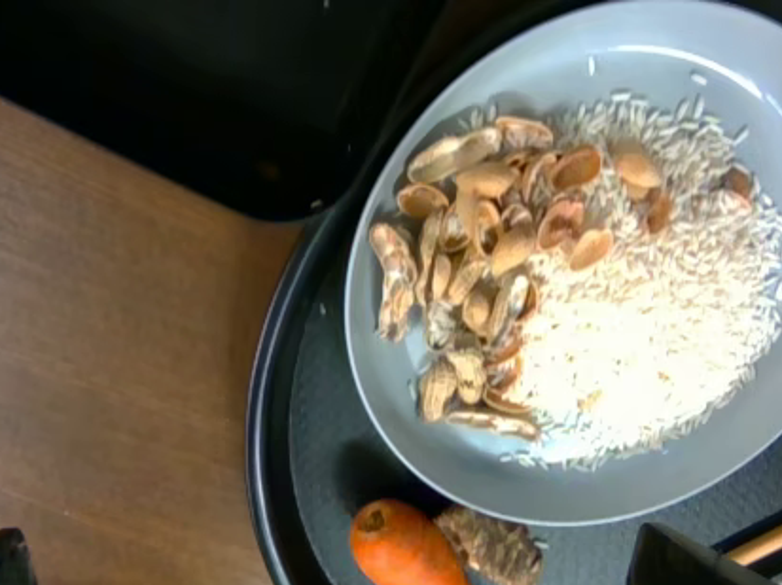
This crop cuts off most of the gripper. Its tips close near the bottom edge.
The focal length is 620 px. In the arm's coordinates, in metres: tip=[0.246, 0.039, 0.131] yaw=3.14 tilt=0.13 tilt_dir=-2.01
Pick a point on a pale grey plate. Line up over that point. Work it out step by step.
Pale grey plate: at (623, 46)
Going straight down, the gripper lands at: (313, 311)
Offset right in the image ≈ 0.099 m
Offset up in the image ≈ 0.088 m
Image right, in the arm's axes = (cos(yaw), sin(yaw)) = (cos(3.14), sin(3.14)) = (-1.000, 0.002)
Image up, in the arm's axes = (-sin(yaw), cos(yaw)) = (-0.002, -1.000)
Move = offset right * image right + offset up * image up = 0.099 * (-1.000, 0.002) + 0.088 * (-0.002, -1.000) = (-0.099, -0.088) m
New position = tip + move = (0.246, 0.039) + (-0.099, -0.088) = (0.147, -0.049) m
Length of the move = sqrt((-0.099)^2 + (-0.088)^2) = 0.132 m
Already lined up (within 0.02 m)? 0.132 >= 0.02, so no
